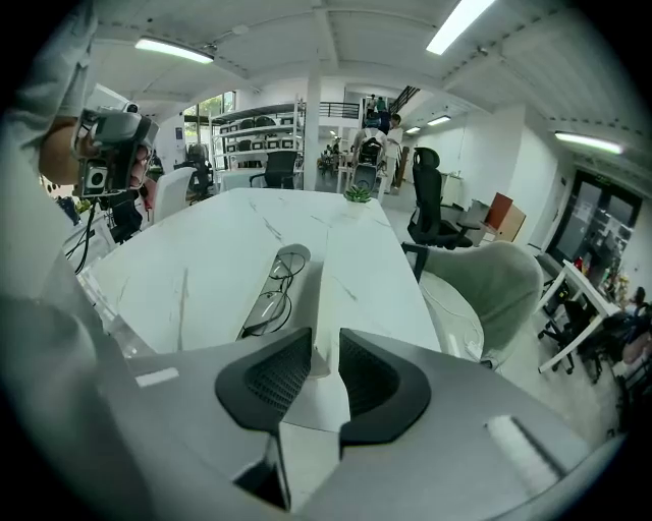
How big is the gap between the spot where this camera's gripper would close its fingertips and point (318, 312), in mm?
60

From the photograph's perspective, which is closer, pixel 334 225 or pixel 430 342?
pixel 430 342

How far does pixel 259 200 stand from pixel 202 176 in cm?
415.0

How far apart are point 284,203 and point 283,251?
309 mm

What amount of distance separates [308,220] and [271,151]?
9.964 feet

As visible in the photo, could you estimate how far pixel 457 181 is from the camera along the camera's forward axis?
2.85 m

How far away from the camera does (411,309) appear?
171mm

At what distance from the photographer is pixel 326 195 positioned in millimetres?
606

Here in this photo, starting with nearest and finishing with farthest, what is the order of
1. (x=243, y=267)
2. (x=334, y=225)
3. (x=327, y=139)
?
(x=243, y=267) → (x=334, y=225) → (x=327, y=139)

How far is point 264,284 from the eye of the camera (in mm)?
194

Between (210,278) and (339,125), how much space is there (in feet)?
30.11

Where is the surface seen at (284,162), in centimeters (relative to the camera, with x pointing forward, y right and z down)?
(210.8, -62.7, -139.6)

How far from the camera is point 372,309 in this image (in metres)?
0.17

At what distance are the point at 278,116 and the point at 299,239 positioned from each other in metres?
3.52

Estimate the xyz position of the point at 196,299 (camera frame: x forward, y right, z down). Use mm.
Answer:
(160, -168, 60)

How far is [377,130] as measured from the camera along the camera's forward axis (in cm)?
179.0

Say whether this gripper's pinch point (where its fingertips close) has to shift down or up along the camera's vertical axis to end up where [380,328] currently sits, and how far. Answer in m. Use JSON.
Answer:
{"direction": "down", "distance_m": 0.027}

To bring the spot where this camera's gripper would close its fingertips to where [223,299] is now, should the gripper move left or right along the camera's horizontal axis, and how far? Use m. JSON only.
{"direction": "left", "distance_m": 0.121}

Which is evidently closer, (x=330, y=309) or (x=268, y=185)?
(x=330, y=309)

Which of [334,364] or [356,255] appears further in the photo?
[356,255]

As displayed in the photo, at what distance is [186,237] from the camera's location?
0.28m

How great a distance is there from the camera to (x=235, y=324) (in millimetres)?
143

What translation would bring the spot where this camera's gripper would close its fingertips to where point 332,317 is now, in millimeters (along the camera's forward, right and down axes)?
(54, 14, 17)

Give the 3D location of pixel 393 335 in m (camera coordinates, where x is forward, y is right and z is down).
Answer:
(0.143, 0.071, 0.086)

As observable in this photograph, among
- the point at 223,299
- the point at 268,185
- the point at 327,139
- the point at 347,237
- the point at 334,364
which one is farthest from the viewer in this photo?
the point at 327,139

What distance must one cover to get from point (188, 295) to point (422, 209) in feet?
5.09

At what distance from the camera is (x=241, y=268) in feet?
0.72
